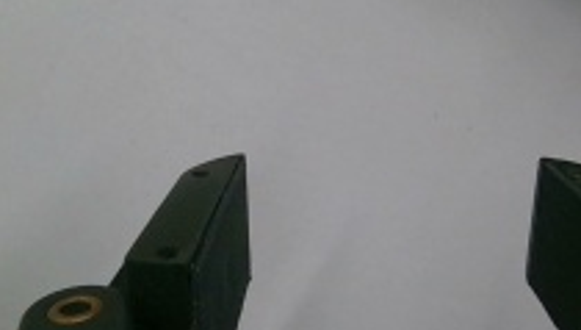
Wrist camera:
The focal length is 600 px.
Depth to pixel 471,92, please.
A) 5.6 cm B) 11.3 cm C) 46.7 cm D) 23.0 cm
D)
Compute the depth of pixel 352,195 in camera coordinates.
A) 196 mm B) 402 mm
A)
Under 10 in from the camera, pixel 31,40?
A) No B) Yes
B)
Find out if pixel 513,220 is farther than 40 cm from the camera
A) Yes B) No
B)
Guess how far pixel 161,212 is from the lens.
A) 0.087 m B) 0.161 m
A)
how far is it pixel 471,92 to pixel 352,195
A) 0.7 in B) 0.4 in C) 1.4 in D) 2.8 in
D)
